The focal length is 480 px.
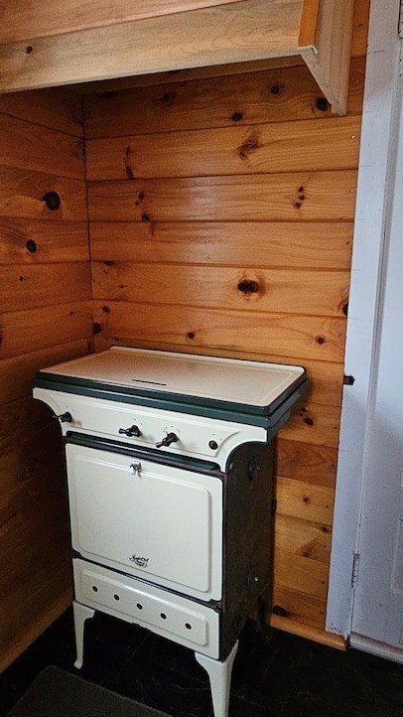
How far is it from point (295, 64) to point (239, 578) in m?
1.39

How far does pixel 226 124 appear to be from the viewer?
139 centimetres

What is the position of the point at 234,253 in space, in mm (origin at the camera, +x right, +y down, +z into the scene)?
(104, -322, 1459)

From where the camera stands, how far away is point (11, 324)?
1444 mm

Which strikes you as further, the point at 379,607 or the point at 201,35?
the point at 379,607

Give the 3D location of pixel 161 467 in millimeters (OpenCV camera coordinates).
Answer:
(-100, 275, 1217)

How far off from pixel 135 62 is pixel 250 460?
968mm

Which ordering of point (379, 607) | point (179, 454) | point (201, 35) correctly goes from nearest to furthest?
point (201, 35) < point (179, 454) < point (379, 607)

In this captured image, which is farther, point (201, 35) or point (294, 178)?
point (294, 178)

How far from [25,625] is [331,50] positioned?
1.90m

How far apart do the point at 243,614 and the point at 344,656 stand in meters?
0.46

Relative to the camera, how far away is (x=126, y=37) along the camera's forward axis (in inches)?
39.4

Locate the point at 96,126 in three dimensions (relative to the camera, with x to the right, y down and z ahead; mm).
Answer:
(-350, -780, 1609)

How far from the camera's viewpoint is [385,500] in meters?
1.43

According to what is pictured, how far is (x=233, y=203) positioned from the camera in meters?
1.43

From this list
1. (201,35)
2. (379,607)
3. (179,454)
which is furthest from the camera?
(379,607)

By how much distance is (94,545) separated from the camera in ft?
4.61

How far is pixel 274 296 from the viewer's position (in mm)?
1430

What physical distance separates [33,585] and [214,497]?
0.91 metres

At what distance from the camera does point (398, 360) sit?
132 centimetres

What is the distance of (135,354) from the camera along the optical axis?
64.5 inches

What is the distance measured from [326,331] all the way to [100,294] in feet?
2.72

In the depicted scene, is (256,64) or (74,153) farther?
(74,153)
